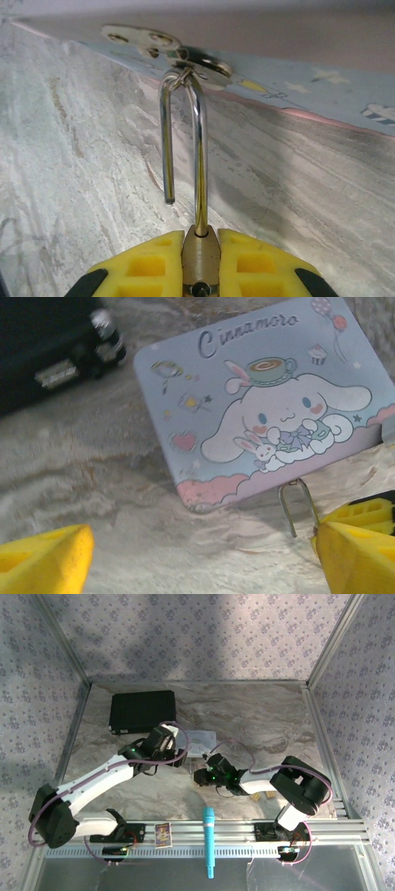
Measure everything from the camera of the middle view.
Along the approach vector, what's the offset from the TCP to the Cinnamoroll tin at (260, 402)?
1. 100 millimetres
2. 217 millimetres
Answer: 1
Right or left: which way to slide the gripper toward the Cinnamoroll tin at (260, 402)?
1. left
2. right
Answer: 2
